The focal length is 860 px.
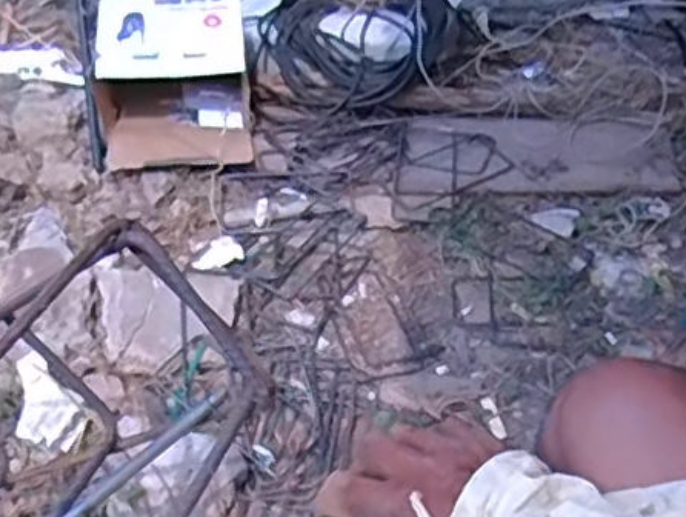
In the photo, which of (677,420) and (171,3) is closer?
(677,420)

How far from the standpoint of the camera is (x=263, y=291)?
112.6 centimetres

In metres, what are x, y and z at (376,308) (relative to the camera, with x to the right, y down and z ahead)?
(0.043, 0.065, 1.126)

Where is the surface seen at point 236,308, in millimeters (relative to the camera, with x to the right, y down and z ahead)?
(-135, 63, 1085)

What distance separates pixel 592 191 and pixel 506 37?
398 mm

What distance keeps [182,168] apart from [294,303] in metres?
0.290

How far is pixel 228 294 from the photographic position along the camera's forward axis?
1.097 metres

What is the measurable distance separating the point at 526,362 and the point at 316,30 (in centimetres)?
66.7

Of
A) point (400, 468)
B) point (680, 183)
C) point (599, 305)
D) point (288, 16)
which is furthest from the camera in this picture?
point (288, 16)

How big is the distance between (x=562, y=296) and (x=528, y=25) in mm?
636

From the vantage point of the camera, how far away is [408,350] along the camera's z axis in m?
1.081

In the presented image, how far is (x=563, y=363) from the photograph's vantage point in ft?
3.414

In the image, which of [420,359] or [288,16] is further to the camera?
[288,16]

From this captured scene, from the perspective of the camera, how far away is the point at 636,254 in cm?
117.1

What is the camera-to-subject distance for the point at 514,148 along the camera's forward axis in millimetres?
1295

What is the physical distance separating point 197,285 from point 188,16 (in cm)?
44.2

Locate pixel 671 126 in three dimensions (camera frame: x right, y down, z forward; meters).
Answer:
(0.496, -0.199, 1.302)

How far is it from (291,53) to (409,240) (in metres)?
0.408

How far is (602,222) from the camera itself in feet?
3.953

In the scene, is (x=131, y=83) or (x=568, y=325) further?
(x=131, y=83)

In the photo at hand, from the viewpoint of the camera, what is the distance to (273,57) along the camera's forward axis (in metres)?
1.426

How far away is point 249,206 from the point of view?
4.099 feet

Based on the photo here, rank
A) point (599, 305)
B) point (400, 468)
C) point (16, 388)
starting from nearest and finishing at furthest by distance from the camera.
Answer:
point (400, 468)
point (16, 388)
point (599, 305)
